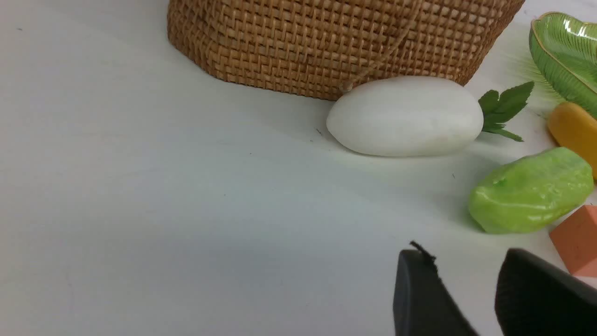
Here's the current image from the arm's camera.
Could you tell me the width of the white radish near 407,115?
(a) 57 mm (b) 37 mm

(a)

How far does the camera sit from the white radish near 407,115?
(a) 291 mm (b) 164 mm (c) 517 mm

(a)

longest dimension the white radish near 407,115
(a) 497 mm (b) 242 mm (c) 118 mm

(c)

